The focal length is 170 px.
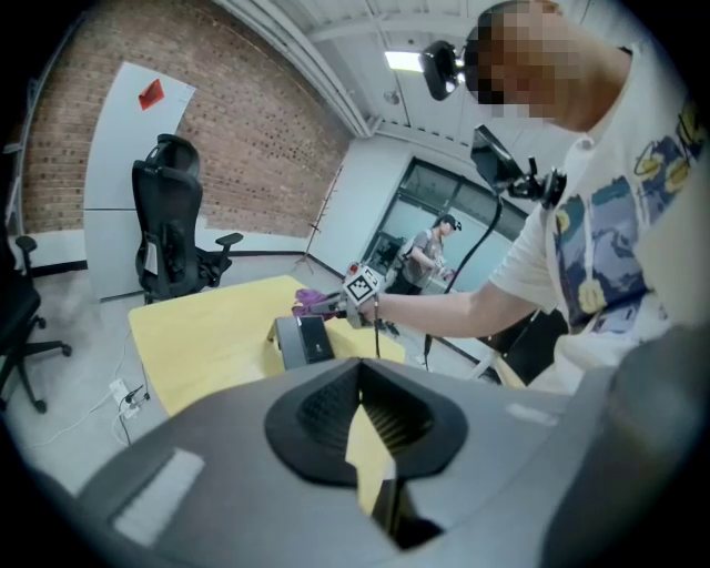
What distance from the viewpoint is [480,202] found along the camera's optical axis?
7.366 feet

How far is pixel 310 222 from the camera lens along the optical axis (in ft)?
9.631

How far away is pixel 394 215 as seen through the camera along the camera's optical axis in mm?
2815

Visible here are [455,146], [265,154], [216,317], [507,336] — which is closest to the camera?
[216,317]

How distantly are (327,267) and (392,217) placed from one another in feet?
4.829

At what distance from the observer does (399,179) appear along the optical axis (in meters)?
2.489

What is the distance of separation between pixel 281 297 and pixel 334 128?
112.76 inches

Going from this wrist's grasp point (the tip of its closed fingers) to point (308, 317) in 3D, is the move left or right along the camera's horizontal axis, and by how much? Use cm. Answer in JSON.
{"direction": "left", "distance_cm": 11.8}

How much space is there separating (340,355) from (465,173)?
122.86 inches

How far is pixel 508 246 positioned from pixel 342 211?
2878mm

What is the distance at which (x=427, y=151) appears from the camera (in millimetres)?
2132

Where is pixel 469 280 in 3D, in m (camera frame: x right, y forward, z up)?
(1.863, 2.447, -0.033)

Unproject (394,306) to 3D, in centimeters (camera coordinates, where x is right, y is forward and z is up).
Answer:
(9.7, 41.4, -7.2)

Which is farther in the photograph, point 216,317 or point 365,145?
point 365,145

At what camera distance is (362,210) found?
2.707 m

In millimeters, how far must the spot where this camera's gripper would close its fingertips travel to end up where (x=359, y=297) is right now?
310

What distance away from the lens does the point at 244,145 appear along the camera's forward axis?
131.9cm

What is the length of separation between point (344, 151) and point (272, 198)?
1.602 metres

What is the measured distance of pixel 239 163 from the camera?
1393mm

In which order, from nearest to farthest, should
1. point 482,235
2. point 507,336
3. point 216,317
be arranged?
point 216,317 → point 507,336 → point 482,235

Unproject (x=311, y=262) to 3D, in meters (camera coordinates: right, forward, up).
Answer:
(-0.834, 3.051, 0.294)

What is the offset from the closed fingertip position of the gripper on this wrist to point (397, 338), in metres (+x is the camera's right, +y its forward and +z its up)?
(0.527, 1.943, -0.730)

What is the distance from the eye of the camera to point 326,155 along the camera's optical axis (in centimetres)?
233.8

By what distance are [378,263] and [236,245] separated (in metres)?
2.242

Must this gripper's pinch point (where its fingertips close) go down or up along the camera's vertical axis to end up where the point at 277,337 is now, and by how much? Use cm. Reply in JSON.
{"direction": "down", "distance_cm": 6.6}

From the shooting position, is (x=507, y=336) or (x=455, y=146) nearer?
(x=507, y=336)
